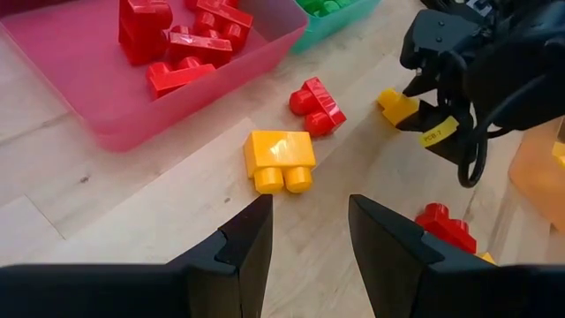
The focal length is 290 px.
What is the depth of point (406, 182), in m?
0.373
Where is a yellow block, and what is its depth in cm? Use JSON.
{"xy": [279, 150], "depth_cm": 28.4}
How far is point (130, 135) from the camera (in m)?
0.233
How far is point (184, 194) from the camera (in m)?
0.262
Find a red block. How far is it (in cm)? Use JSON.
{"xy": [312, 102], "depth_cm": 33.4}
